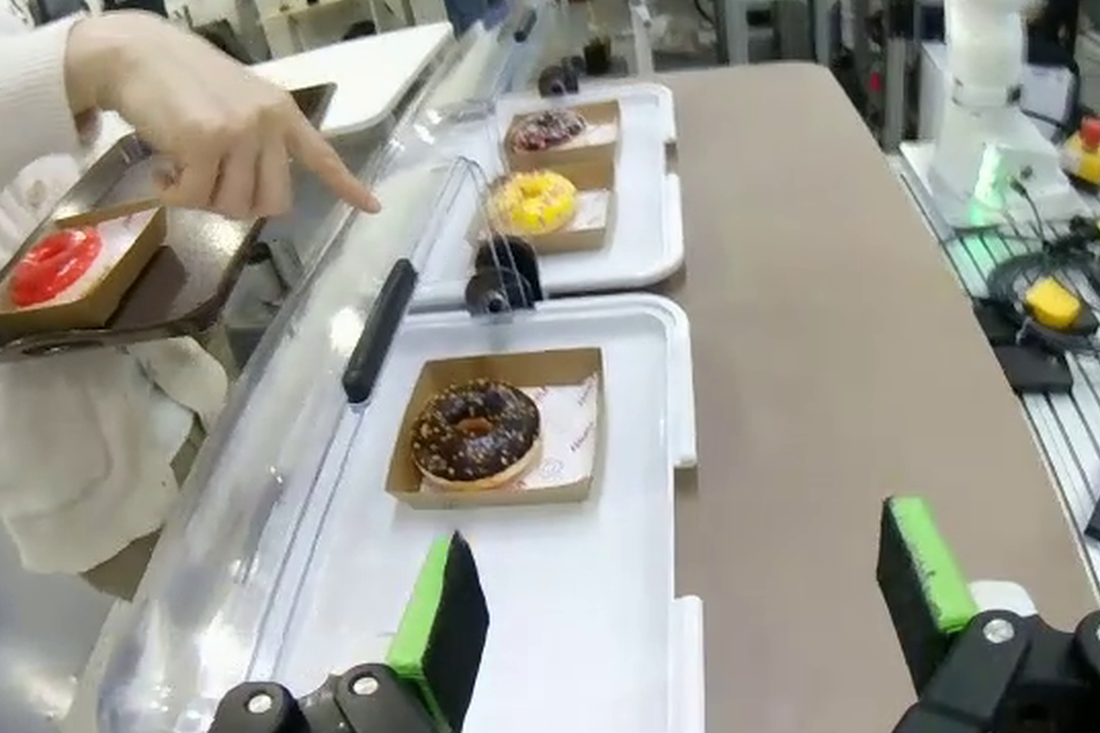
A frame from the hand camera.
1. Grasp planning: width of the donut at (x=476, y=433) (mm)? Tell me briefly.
Approximately 91 millimetres.
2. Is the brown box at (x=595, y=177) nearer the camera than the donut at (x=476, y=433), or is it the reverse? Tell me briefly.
The nearer one is the donut.
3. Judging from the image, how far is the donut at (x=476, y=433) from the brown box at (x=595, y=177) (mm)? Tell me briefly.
roughly 386 millimetres
